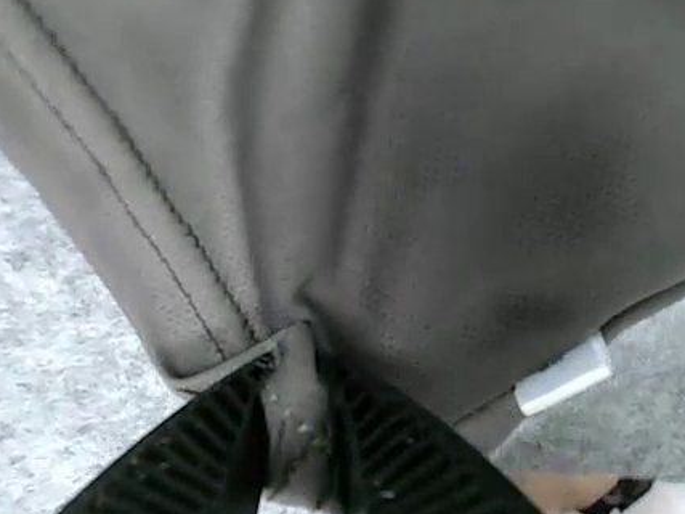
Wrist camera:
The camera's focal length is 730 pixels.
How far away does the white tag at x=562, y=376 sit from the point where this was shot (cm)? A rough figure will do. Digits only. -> 15
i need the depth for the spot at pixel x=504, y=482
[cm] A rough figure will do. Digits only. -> 9
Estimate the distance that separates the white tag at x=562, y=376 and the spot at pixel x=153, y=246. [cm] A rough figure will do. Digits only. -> 8
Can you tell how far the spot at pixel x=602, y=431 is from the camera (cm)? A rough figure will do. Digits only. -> 18
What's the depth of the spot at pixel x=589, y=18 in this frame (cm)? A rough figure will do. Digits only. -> 12
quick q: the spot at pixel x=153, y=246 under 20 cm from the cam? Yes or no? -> Yes.
